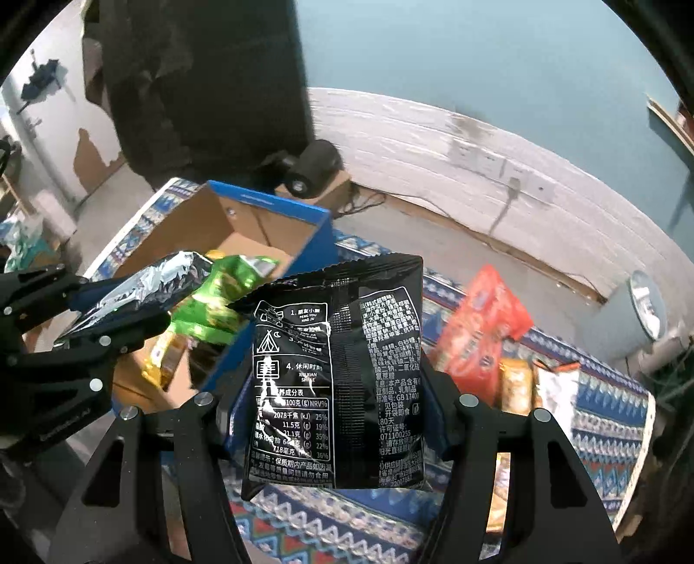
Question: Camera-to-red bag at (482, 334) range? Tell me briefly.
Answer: Roughly 25.1 centimetres from the viewpoint.

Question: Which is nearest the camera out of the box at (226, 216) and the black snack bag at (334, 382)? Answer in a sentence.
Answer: That would be the black snack bag.

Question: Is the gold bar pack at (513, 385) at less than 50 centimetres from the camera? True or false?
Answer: True

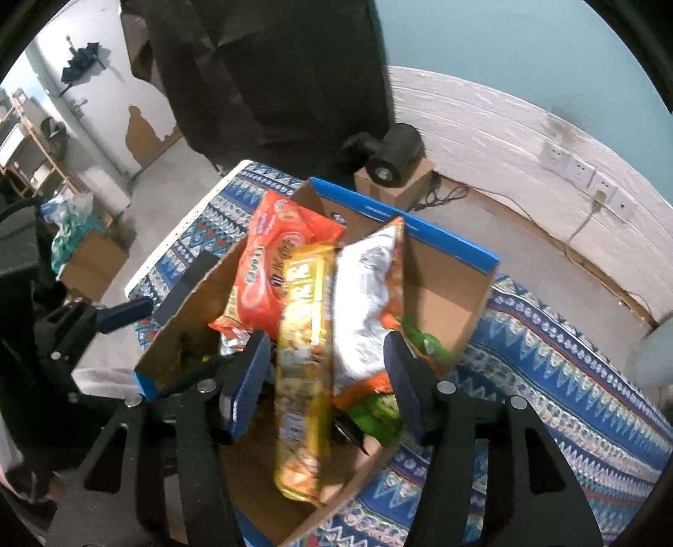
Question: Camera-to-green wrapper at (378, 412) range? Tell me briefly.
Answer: Roughly 18.5 centimetres from the viewpoint.

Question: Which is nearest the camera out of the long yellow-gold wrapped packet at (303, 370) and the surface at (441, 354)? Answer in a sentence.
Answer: That would be the long yellow-gold wrapped packet at (303, 370).

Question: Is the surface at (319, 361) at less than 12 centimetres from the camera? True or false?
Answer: False

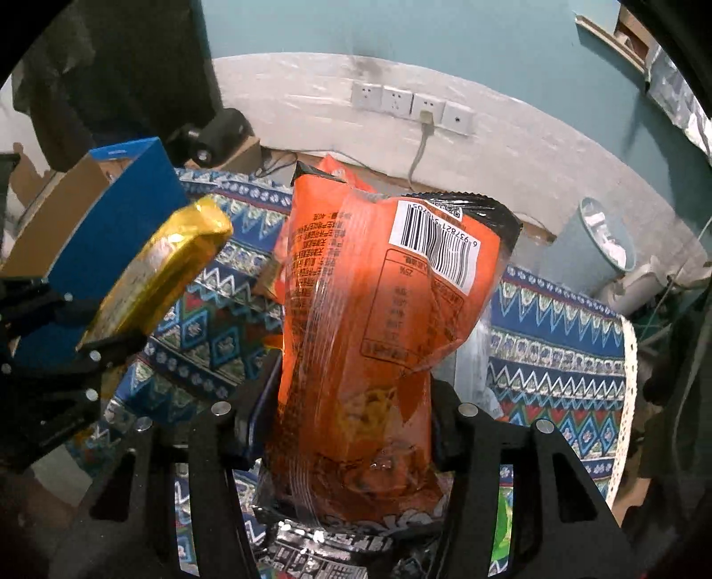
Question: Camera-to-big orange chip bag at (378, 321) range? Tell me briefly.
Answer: Roughly 7.9 centimetres from the viewpoint.

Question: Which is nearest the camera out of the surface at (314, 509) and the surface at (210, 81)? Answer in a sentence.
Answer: That would be the surface at (314, 509).

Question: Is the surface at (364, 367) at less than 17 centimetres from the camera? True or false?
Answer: True

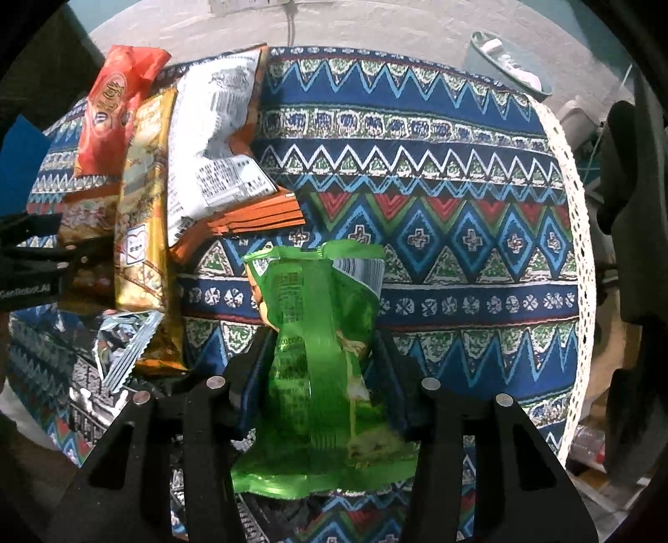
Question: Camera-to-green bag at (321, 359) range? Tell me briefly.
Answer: Roughly 8.7 centimetres from the viewpoint.

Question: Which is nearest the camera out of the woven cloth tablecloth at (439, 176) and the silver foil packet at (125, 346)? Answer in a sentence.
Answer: That would be the silver foil packet.

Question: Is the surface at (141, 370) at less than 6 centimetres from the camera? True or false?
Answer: False

